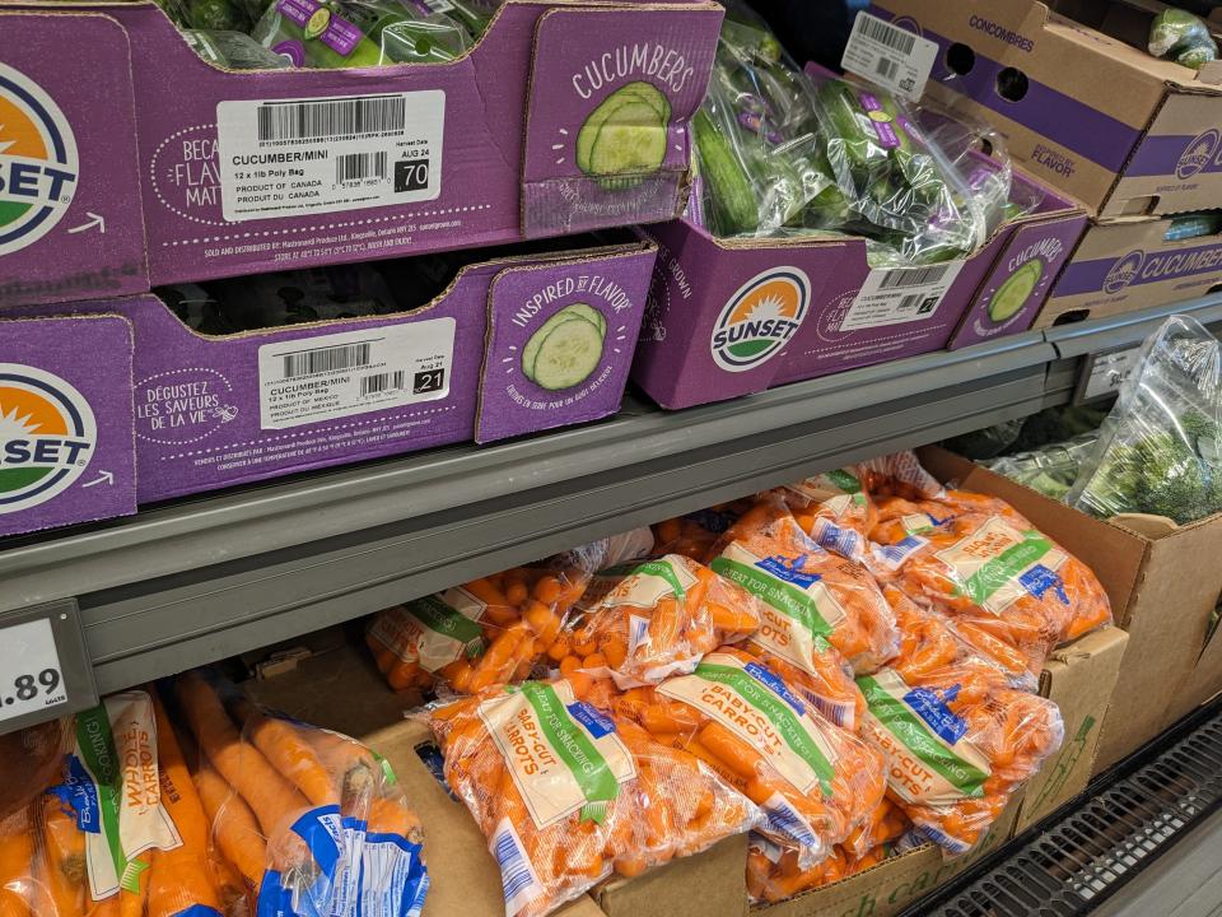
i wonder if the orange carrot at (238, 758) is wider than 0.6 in yep
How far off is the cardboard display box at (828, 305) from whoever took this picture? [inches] 43.4 in
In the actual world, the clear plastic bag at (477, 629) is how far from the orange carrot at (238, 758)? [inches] 8.7 in
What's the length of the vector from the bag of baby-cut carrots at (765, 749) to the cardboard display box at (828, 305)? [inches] 13.0 in
